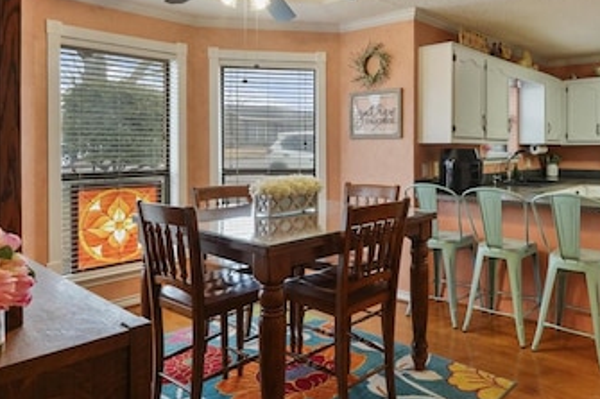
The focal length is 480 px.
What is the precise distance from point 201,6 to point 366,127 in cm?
166

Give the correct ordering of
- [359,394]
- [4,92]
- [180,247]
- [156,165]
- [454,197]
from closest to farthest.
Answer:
[4,92], [180,247], [359,394], [454,197], [156,165]

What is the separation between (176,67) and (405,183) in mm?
2100

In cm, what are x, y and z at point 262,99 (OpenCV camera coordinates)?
(-30, -90, 423)

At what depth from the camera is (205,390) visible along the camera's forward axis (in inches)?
105

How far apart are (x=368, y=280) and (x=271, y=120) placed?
2417 millimetres

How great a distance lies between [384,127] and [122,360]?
3.22 meters

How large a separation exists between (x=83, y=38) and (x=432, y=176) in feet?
9.45

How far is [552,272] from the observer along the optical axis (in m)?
2.78

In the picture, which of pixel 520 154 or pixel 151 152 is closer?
pixel 151 152

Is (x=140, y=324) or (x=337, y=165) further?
(x=337, y=165)

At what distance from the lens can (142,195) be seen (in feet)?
13.1

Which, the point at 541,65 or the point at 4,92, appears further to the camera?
the point at 541,65

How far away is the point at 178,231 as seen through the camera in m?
2.07

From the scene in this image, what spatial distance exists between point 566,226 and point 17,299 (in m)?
2.70

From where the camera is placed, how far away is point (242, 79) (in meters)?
4.18

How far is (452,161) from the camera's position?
3870 mm

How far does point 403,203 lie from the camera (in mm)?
2144

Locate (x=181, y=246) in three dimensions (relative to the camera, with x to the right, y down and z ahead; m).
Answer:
(-0.46, 0.18, 2.07)

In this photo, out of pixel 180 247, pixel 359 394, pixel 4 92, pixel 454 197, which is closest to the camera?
pixel 4 92

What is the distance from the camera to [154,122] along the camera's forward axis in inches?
156

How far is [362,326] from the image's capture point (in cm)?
345

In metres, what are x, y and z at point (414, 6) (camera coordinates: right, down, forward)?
(0.92, -1.54, 3.59)
